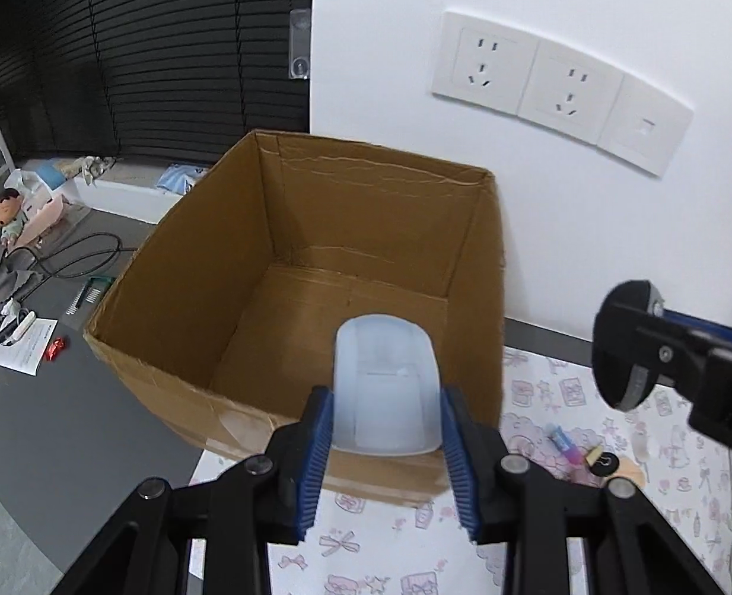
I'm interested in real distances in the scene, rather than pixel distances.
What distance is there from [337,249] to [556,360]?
1.142 ft

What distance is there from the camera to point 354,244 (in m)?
0.483

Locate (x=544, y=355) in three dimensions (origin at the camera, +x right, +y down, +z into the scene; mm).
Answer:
(253, 82, 471)

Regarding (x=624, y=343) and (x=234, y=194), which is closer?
(x=624, y=343)

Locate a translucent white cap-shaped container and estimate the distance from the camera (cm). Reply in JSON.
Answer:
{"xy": [385, 384], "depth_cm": 12.0}

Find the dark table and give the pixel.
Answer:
[52, 431]

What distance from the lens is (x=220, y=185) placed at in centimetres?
34.4

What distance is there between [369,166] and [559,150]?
20.4 centimetres

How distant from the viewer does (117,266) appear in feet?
1.730

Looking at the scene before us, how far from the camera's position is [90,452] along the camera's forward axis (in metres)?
0.333

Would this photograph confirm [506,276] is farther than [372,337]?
Yes

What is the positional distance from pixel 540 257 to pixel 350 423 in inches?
15.00

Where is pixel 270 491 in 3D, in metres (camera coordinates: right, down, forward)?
(-0.022, 0.044, 0.073)

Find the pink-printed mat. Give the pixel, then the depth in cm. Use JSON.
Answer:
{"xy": [414, 573], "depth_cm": 29.3}

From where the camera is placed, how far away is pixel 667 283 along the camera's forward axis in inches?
14.22

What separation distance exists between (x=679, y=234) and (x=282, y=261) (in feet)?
1.775

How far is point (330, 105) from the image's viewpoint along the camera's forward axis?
346mm

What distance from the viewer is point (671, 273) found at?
0.349 m

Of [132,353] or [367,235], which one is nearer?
[132,353]

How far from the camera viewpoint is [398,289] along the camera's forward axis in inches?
19.96
